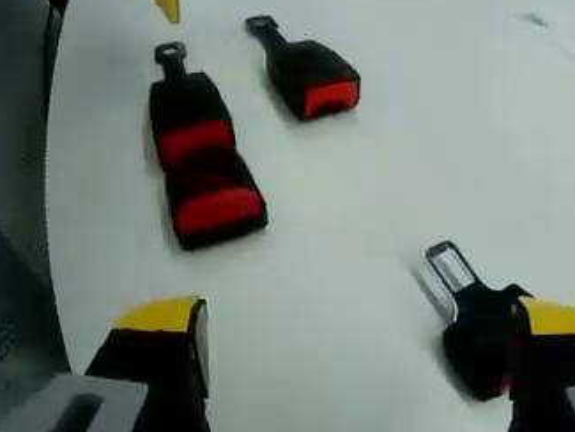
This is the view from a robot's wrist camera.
nearest pick (the spot at 140,15, the spot at 418,252) ... the spot at 418,252
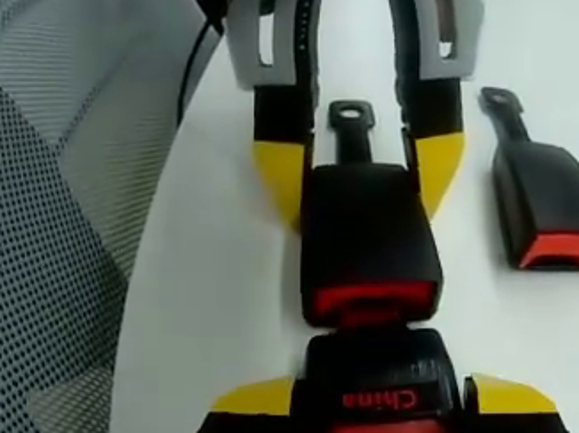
nearest pick (the spot at 567,32, the spot at 299,300) ... the spot at 299,300
